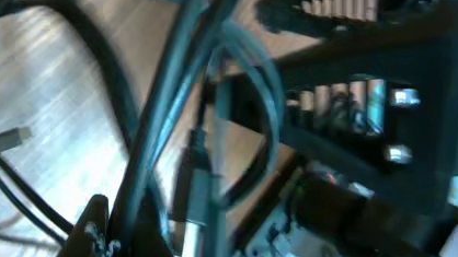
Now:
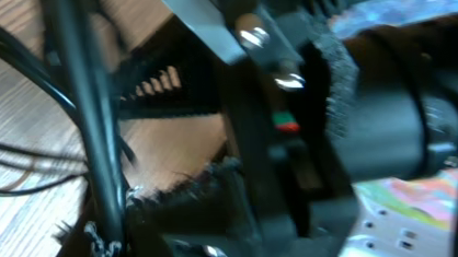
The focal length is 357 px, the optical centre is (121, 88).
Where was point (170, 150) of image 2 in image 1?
[232, 161]
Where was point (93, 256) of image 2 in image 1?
on the gripper
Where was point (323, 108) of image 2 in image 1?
moved
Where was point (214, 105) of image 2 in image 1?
moved
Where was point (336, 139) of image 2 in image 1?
moved
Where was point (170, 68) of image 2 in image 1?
moved
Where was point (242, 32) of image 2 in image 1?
moved
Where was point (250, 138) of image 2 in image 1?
moved
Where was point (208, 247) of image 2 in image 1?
moved
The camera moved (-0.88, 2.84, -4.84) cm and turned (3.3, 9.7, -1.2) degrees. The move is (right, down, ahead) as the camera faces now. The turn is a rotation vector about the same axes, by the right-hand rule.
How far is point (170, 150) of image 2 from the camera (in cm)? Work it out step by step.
Match in image 1: (232, 161)
Lens distortion: small
Corrected for the turn = (232, 161) rotated by (-3.3, -9.7, 1.2) degrees = (168, 181)
Disparity in y = 181 - 150 = 31 px
Pixels from centre = 181 - 88 = 93 px
Depth = (focal length * move down - pixels from centre * move ahead) / disparity = (357 * 2.84 - 93 * (-4.84)) / 31 = (1013.88 - (-450.12)) / 31 = 1464 / 31 = 47.2 cm
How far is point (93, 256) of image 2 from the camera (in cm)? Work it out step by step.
Match in image 1: it moves with the camera, so can't triangulate
Depth by eye: about 6.2 cm
